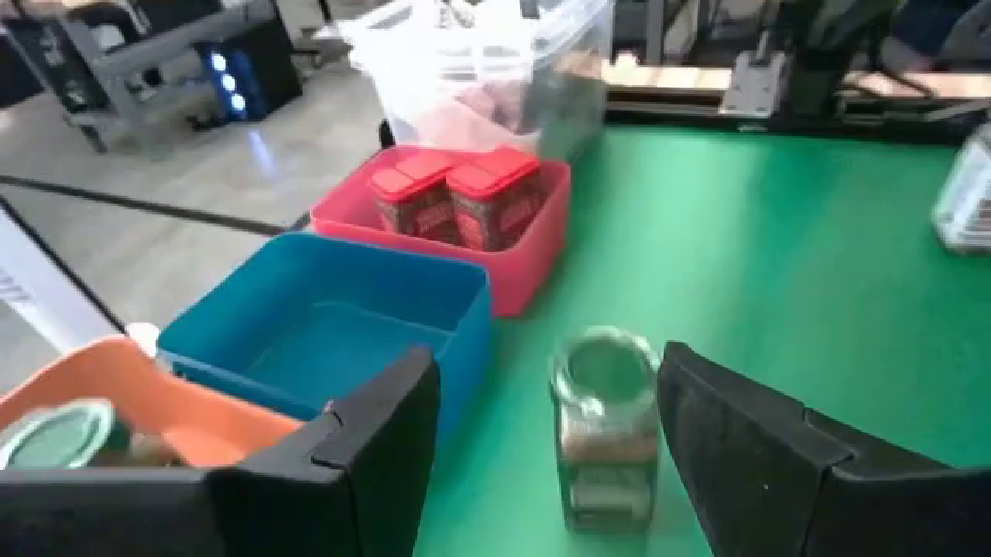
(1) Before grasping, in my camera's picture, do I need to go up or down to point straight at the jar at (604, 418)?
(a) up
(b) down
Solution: b
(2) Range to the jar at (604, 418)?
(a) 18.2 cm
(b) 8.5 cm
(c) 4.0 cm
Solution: a
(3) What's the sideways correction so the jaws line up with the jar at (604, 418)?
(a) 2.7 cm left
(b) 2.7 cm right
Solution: b
